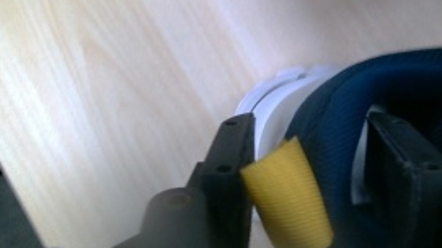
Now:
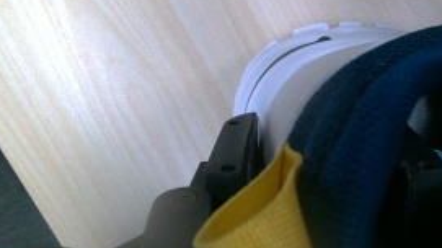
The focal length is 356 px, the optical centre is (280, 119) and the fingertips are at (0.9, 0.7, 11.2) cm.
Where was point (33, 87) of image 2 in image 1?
[49, 130]
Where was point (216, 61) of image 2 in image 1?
[212, 102]
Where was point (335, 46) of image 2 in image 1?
[310, 80]
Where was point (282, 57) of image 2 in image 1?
[269, 93]
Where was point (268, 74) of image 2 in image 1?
[258, 106]
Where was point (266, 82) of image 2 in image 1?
[258, 111]
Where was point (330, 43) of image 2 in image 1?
[306, 79]
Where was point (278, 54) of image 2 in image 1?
[265, 91]
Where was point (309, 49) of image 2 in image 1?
[290, 85]
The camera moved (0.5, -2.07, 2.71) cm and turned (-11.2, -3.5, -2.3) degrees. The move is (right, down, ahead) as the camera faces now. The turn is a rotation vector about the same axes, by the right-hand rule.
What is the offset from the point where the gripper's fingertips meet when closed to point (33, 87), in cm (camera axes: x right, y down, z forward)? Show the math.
In image 1: (49, 130)
Lens distortion: small
With the camera's turn undone = (49, 130) rotated by (11.2, 3.5, 2.3) degrees = (77, 52)
Disparity in x = 77 - 33 = 44 px
Pixels from centre = 77 - 280 = -203 px
Depth = (focal length * move right - pixels from centre * move ahead) / disparity = (356 * 0.5 - (-203) * 2.71) / 44 = (178 - (-550.13)) / 44 = 728.13 / 44 = 16.5 cm
Right of the camera ~ -11.6 cm
Down from the camera ~ -1.5 cm
From the fingertips = (right, down, depth) - fingertips = (-11.6, -1.5, 16.5) - (0.9, 0.7, 11.2) = (-12.5, -2.2, 5.3) cm
Between the fingers? no
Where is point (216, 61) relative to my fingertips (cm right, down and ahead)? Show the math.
In image 1: (212, 102)
Lens distortion: small
With the camera's turn undone = (212, 102) rotated by (11.2, 3.5, 2.3) degrees = (235, 29)
Disparity in y = 29 - 61 = -32 px
Pixels from centre = 29 - 119 = -90 px
Depth = (focal length * move down - pixels from centre * move ahead) / disparity = (356 * (-2.07) - (-90) * 2.71) / (-32) = (-736.92 - (-243.9)) / (-32) = -493.02 / (-32) = 15.4 cm
Right of the camera = (x - centre x) * depth / focal length = (216 - 280) * 15.4 / 356 = -2.8 cm
Down from the camera = (y - centre y) * depth / focal length = (61 - 119) * 15.4 / 356 = -2.5 cm
From the fingertips = (right, down, depth) - fingertips = (-2.8, -2.5, 15.4) - (0.9, 0.7, 11.2) = (-3.7, -3.2, 4.2) cm
Between the fingers? no
